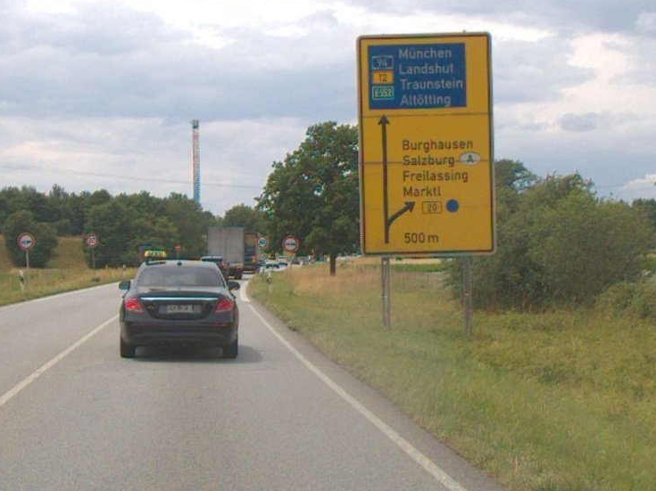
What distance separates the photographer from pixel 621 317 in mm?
32132

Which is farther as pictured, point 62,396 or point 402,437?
point 62,396

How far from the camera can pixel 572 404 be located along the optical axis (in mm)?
16455

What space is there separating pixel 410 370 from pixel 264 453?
7697mm

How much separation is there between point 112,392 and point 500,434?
20.5 feet

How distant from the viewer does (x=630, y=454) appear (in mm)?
11282

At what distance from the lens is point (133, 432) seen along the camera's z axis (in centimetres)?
1281

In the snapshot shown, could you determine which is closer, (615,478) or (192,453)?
(615,478)

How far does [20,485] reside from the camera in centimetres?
973

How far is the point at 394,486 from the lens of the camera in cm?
998

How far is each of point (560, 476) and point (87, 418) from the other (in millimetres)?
5931

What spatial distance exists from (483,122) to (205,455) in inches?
868

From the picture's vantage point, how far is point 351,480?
1029 centimetres

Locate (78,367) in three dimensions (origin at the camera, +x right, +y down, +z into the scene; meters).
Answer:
(-3.55, 1.66, 20.29)

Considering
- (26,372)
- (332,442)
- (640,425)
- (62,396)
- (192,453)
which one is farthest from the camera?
(26,372)

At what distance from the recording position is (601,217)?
36.2 m

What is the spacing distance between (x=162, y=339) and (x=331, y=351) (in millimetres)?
3643

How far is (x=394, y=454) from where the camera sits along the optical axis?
38.1 feet

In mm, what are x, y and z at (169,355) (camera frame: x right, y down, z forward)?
(-2523, 1677, 22730)

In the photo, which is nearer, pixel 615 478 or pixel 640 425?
pixel 615 478

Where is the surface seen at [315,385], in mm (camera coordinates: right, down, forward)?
(-159, 1652, 17835)

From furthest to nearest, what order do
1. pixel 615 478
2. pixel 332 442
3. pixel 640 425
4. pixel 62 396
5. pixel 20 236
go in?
1. pixel 20 236
2. pixel 62 396
3. pixel 640 425
4. pixel 332 442
5. pixel 615 478

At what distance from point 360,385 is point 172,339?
12.1 feet
